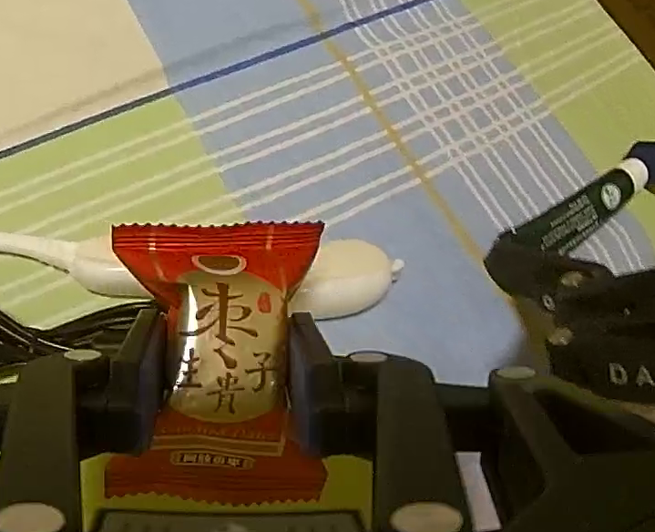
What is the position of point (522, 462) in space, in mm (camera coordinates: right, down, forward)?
(25, 26, 83)

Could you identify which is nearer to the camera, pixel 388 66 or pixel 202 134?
pixel 202 134

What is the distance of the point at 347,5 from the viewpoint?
0.923ft

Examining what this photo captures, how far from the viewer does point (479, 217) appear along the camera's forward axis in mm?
256

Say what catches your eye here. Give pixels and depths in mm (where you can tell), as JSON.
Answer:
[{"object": "white toothbrush", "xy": [109, 271]}, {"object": "red sachet", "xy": [216, 311], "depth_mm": 146}]

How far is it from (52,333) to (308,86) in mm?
138

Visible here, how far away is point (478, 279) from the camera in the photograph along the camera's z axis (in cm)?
24.7

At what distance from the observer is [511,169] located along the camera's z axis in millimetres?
267

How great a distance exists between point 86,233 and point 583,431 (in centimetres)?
18.2

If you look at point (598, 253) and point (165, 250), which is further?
point (598, 253)

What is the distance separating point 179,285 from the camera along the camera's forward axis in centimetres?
14.9

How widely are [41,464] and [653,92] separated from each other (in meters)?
0.320

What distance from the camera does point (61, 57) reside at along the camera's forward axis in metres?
0.244

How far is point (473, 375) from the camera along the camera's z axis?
9.16 inches

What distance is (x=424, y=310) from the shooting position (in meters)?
0.238

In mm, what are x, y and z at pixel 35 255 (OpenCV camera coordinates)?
(-96, -2, 211)

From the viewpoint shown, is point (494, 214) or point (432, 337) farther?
point (494, 214)

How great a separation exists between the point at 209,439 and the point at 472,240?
0.142 metres
